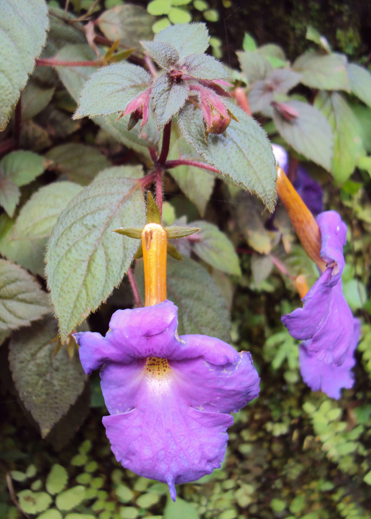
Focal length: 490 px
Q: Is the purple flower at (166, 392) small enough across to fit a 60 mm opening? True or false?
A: True.
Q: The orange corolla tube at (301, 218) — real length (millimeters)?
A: 28 mm.
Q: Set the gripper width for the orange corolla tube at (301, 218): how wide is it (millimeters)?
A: 5 mm.
